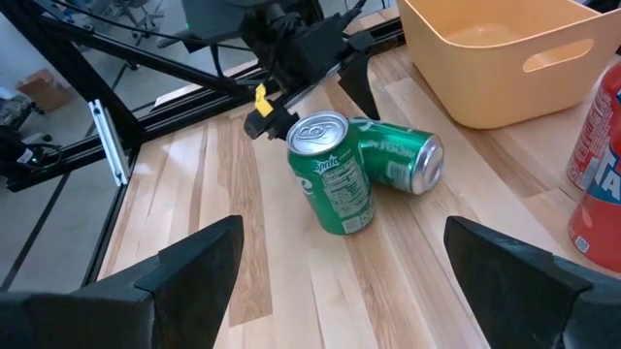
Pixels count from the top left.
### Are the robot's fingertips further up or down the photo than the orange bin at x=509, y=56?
The robot's fingertips are further down in the photo.

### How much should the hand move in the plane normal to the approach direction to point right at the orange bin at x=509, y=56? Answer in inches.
To line the gripper up with the orange bin at x=509, y=56 in its own frame, it should move 6.6 in right and 2.3 in up.

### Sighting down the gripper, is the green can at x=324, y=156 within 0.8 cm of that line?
no

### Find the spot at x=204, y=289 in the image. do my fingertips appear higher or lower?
In the image, the fingertips appear higher than the spot at x=204, y=289.

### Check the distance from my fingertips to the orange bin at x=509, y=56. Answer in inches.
About 11.0 in.

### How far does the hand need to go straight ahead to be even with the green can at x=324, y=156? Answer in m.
The green can at x=324, y=156 is 0.154 m ahead.

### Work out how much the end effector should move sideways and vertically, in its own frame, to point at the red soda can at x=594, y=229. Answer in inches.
To center the red soda can at x=594, y=229 on the tool axis, the gripper moves 7.7 in right and 2.4 in down.

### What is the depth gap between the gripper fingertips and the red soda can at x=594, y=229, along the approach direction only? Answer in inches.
About 4.3 in, forward only.

